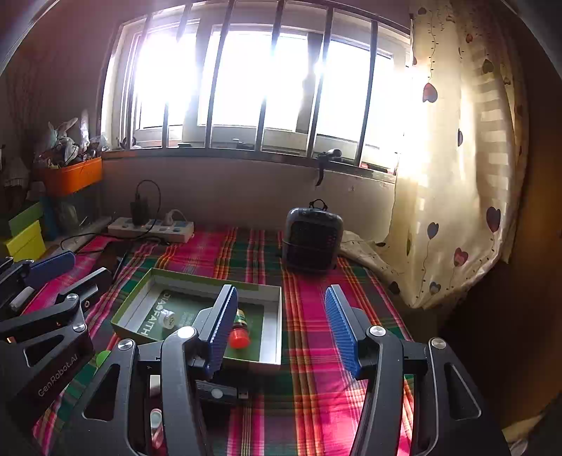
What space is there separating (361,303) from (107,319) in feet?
1.521

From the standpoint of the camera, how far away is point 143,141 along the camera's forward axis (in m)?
0.565

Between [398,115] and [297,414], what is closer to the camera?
[297,414]

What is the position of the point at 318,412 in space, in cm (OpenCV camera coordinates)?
(4.7, 21.5, 19.3)

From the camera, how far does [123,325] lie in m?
0.246

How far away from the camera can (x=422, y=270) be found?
0.477 meters

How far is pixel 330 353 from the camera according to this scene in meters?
0.280

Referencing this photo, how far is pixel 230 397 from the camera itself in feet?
0.616

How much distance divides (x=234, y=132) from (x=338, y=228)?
40.5cm

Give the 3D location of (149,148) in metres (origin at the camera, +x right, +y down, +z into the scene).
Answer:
(-0.384, -0.257, 0.519)

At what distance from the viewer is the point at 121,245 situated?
423mm

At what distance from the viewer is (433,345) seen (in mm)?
60

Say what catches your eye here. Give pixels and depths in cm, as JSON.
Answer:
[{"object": "dark USB stick", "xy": [221, 393], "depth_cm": 18.8}, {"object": "grey portable heater", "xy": [313, 239], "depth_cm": 42.7}]

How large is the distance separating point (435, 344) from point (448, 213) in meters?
0.525

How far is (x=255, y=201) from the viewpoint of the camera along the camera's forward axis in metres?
0.593

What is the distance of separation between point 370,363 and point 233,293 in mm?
77

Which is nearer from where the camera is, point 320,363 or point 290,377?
point 290,377

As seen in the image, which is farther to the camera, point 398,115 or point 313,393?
point 398,115
